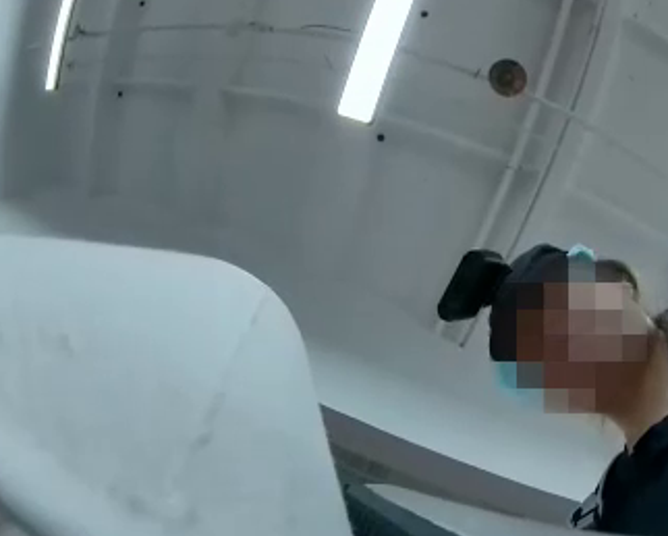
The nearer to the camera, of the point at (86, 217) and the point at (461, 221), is the point at (461, 221).
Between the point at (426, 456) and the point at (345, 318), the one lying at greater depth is the point at (345, 318).
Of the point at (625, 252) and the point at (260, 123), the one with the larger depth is the point at (260, 123).
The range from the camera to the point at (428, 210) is 7.5 feet.
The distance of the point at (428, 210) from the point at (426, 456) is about 5.5 feet.
